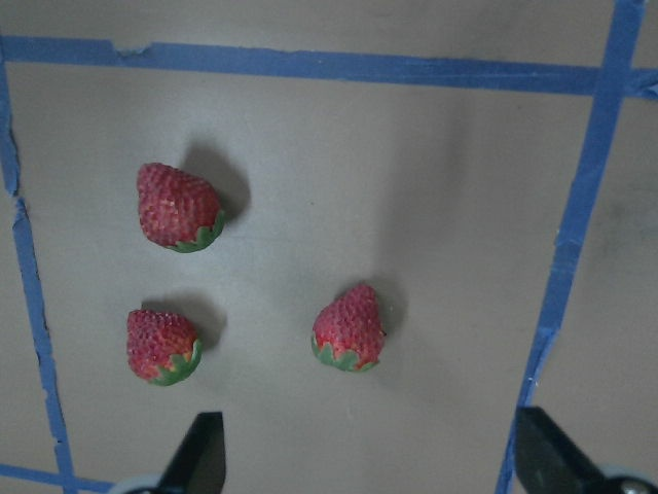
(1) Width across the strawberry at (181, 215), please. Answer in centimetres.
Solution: around 3.3 cm
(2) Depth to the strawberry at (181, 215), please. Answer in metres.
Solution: around 0.179 m
